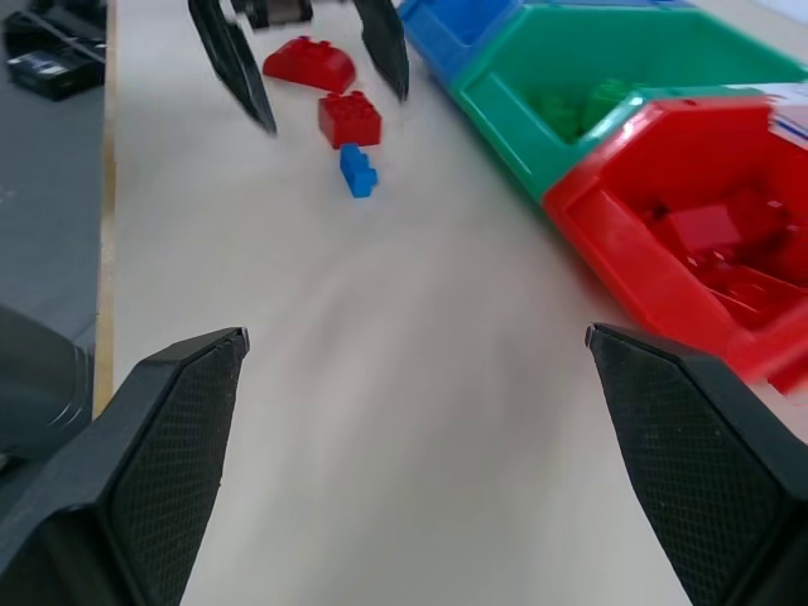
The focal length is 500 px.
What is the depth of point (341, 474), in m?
0.168
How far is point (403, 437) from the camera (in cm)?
18.0
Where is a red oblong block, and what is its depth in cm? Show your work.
Location: (309, 59)
Opposite edges: (273, 53), (356, 73)
Size in the image = sqrt((356 - 273)^2 + (73 - 53)^2) = 85 px
Physical size ≈ 6.0 cm
Depth = focal length * physical size / size in the image = 500 * 6.0 / 85 = 35.3 cm
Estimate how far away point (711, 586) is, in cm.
6.5
